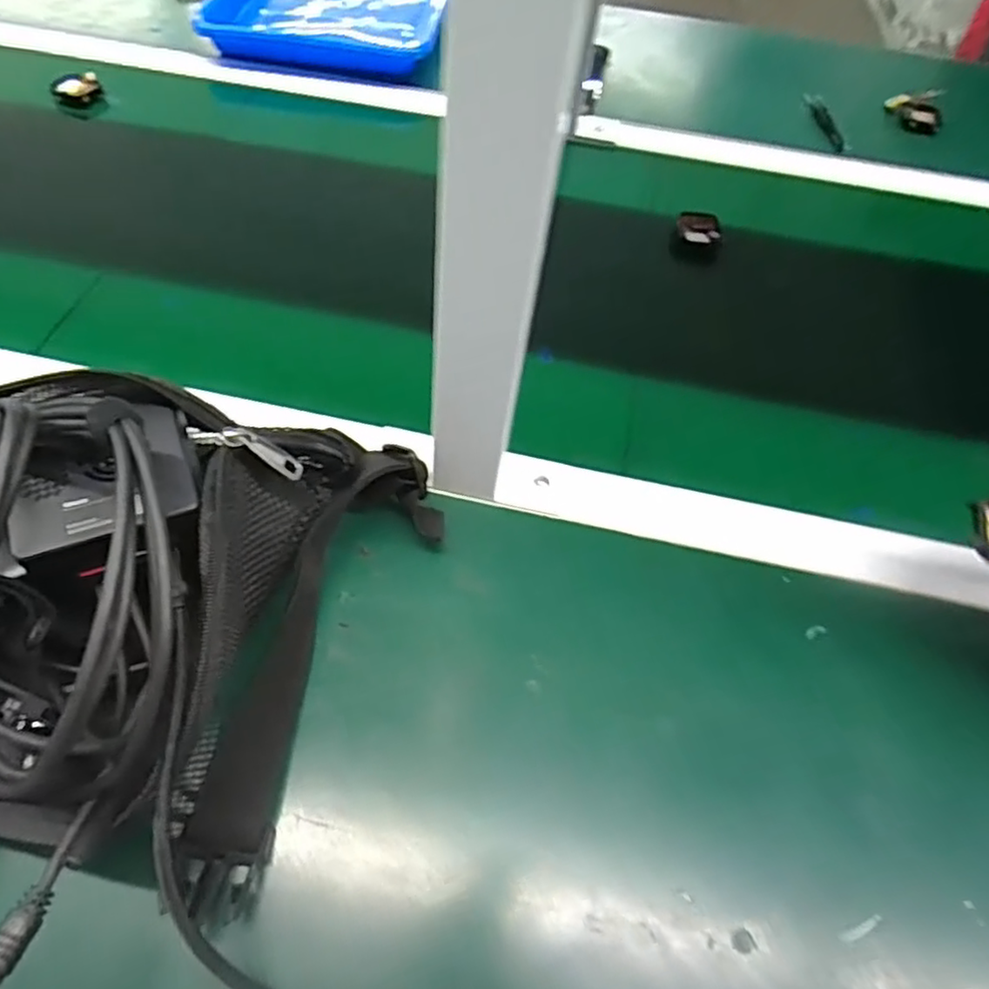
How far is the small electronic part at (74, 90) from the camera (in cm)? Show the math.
Edges: (50, 90), (103, 90)
Physical size across the view ≈ 5.2 cm
Size in the image = 103 - 50 = 53 px
Focal length ≈ 660 px
Depth = focal length × physical size / size in the image = 660 × 5.2 / 53 = 64.8 cm
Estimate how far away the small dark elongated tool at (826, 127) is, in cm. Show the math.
Edges: (805, 93), (841, 154)
Physical size across the view ≈ 7.4 cm
Size in the image = √((841 - 805)² + (154 - 93)²) = 71 px
Depth = focal length × physical size / size in the image = 660 × 7.4 / 71 = 68.8 cm
